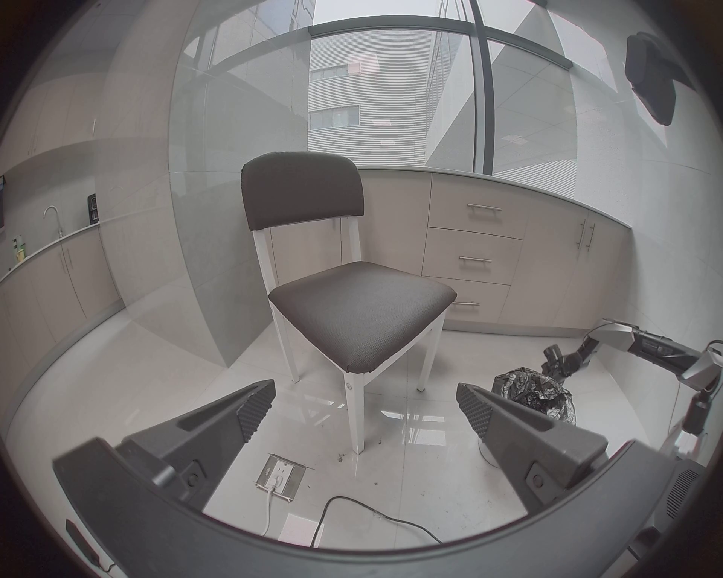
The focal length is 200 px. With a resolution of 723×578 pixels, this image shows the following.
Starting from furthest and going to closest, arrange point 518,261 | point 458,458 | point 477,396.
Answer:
point 518,261, point 458,458, point 477,396

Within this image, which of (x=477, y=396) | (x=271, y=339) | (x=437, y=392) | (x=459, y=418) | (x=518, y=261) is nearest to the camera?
(x=477, y=396)

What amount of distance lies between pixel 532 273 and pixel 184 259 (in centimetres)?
143.4

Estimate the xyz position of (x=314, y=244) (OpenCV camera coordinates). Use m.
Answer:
(-0.221, -0.215, 0.910)

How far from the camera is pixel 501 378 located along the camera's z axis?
464 mm

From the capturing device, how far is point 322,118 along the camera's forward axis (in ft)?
3.60

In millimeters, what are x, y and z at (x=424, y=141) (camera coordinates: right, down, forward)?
(423, -966, 1055)

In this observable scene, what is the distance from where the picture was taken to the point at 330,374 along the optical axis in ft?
2.54

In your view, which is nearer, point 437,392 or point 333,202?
point 333,202

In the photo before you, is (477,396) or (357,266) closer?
(477,396)

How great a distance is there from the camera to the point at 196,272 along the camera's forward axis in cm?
56.8

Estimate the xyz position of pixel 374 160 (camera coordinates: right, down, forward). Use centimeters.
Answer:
(9.6, -87.8, 118.2)

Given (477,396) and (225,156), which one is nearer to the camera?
(477,396)

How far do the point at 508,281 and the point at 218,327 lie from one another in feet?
4.30

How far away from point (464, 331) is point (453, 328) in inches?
3.02

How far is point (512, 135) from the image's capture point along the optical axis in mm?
813

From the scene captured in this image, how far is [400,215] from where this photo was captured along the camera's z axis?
780mm

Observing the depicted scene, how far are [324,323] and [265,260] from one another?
0.27 meters

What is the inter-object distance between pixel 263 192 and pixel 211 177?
1.242ft

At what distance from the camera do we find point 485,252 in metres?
0.76

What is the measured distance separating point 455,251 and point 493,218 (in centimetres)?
21.8

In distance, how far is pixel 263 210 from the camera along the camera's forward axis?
42.9cm

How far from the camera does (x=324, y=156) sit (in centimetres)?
51.2
